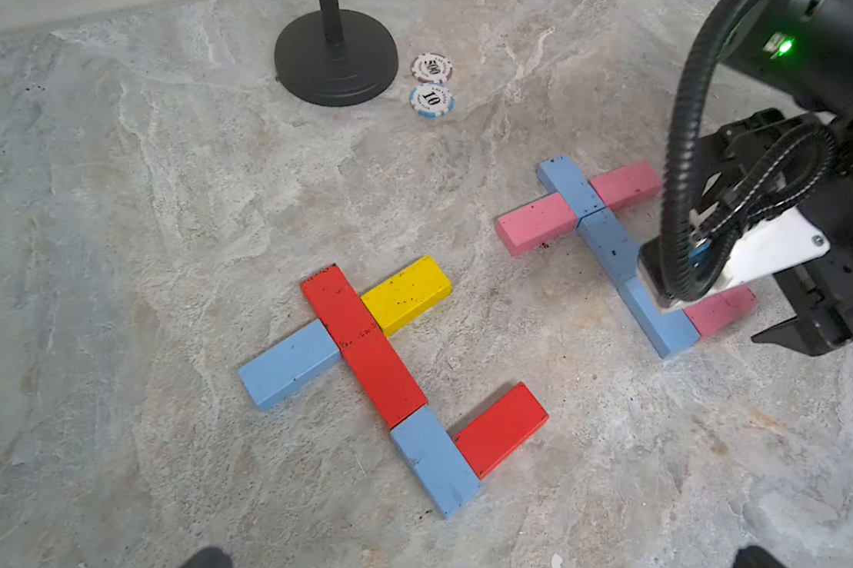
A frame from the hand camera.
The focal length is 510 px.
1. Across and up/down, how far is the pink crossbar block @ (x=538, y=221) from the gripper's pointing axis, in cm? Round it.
Right 4 cm / down 7 cm.
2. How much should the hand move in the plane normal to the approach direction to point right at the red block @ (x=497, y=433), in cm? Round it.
Right 1 cm / down 15 cm.
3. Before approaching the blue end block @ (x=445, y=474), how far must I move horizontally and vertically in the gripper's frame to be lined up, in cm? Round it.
Left 2 cm / down 16 cm.
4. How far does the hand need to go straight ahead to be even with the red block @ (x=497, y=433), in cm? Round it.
Approx. 19 cm.
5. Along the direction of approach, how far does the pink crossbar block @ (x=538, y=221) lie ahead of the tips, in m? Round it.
Approx. 0.32 m.
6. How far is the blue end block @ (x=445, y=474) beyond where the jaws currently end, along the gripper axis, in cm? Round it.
Approx. 17 cm.
